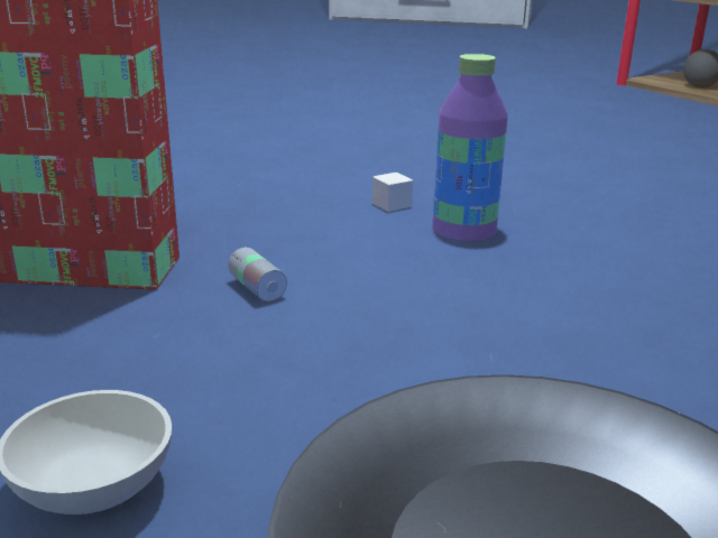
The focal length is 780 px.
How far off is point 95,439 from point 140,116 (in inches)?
9.30

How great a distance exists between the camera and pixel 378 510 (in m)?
0.371

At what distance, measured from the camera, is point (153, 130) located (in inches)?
22.46

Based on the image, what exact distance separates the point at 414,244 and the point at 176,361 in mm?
261

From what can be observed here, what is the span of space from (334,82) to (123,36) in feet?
2.773

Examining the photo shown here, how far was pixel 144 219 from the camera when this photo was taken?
22.55 inches

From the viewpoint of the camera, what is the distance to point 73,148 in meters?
0.554

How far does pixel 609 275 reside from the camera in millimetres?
636

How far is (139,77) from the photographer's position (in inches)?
21.16

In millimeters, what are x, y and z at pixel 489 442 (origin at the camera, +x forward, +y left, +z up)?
(419, -70, -93)

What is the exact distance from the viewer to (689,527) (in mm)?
368

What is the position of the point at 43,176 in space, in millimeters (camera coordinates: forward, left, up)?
(564, 229, 67)

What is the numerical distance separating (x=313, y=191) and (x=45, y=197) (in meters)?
0.306

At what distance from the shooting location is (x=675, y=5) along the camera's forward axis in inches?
102.82

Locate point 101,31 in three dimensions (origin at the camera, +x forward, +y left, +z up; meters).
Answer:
(0.518, 0.172, 0.158)

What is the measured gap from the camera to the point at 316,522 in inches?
13.75

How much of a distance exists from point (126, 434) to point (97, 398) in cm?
2.5

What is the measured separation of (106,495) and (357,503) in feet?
0.379
